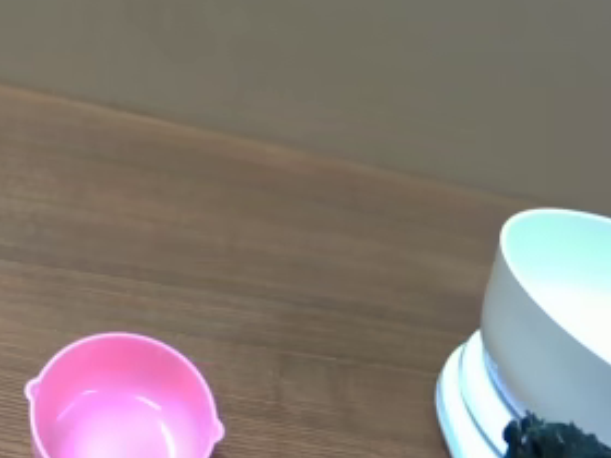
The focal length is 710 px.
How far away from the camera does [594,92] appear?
0.65 m

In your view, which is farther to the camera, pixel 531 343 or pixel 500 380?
pixel 500 380

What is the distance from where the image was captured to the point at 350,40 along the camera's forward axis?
0.60 metres

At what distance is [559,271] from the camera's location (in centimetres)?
40.8

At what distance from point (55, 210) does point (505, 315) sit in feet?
0.90

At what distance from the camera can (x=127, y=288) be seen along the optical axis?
394 mm

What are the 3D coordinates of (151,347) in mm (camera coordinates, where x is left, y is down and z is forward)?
(66, 50, 297)

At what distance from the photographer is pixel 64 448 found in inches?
11.11

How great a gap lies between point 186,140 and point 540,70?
30.9 cm

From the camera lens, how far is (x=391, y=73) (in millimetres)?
621

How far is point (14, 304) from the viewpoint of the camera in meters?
0.35

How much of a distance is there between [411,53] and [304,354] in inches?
12.59

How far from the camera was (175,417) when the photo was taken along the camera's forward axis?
0.992 ft

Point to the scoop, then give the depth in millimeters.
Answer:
(121, 441), 296 millimeters

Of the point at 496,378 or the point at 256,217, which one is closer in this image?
the point at 496,378

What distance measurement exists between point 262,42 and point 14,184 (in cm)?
24.8

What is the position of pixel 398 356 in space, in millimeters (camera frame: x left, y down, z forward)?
(-51, 73, 423)

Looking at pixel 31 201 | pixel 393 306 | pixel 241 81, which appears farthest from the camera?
pixel 241 81
